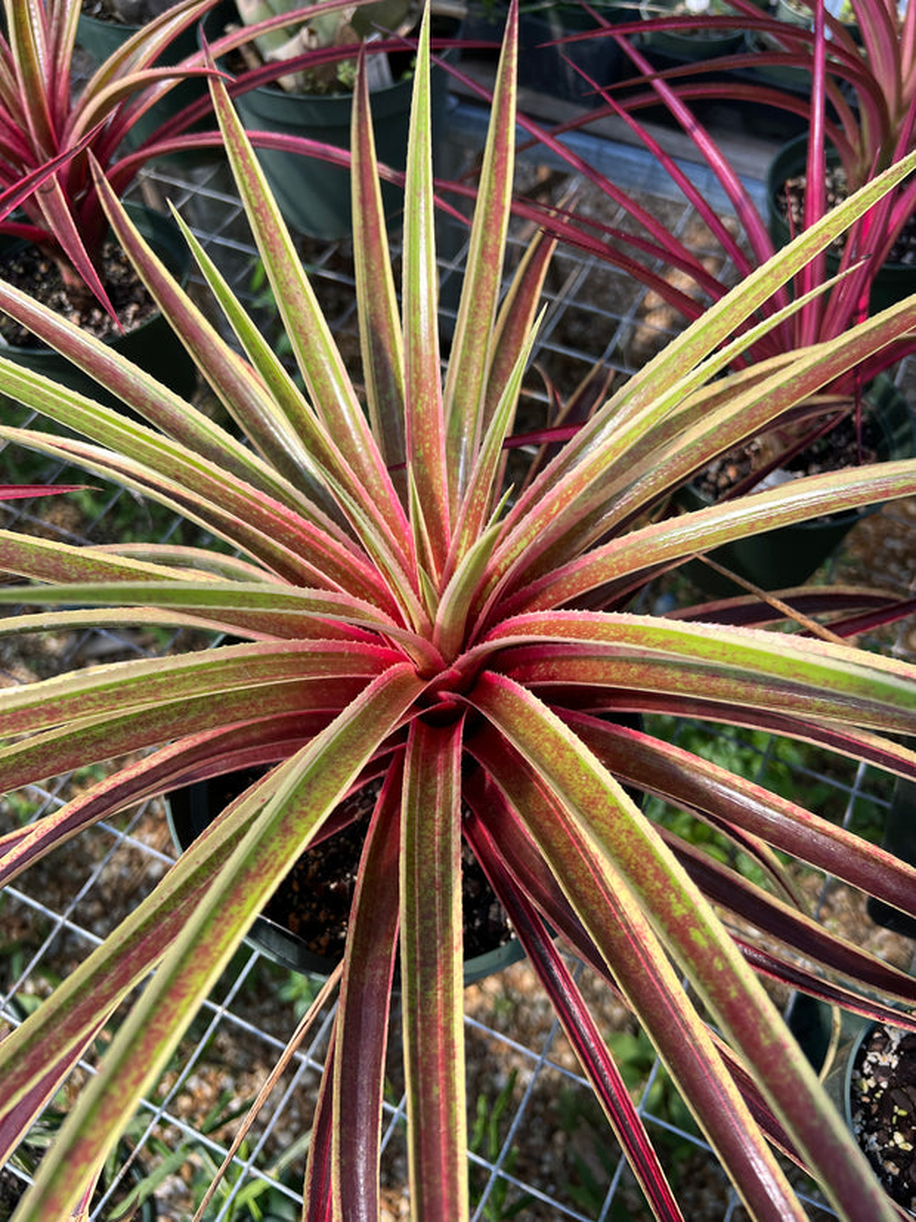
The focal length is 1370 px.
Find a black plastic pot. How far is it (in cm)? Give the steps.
Position in the image: (269, 930)
Endpoints: (169, 811), (470, 983)
Size in pixels = sqrt((470 - 169)**2 + (983 - 811)**2) = 347 px
Real size ~ 13.5 cm
Distance from the camera = focal length * real size / size in pixels = 1370 * 13.5 / 347 = 53.3 cm
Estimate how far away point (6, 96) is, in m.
0.646
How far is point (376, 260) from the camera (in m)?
0.537
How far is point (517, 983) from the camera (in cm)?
71.4
